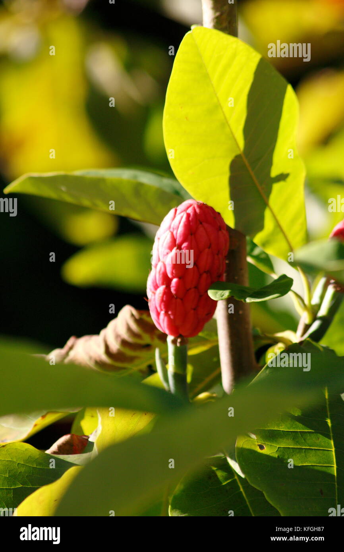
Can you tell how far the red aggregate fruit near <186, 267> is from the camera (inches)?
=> 18.0in
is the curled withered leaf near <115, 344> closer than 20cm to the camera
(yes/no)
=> no
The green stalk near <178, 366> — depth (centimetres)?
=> 48.6cm
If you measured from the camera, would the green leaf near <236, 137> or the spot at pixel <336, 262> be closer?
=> the spot at pixel <336, 262>
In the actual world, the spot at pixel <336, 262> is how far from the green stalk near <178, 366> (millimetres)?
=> 140mm
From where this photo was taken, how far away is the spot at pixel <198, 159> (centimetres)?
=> 48.5cm
